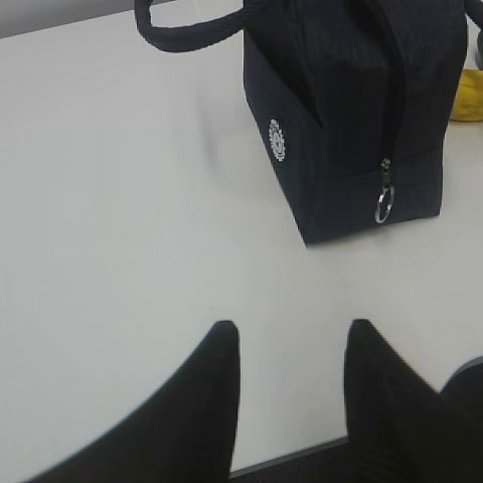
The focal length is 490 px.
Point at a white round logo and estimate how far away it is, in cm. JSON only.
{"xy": [276, 135], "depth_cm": 40.5}
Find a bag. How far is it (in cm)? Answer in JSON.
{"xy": [352, 79], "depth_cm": 29.6}
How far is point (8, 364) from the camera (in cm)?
37.7
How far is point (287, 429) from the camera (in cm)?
32.9
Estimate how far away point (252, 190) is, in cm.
45.8
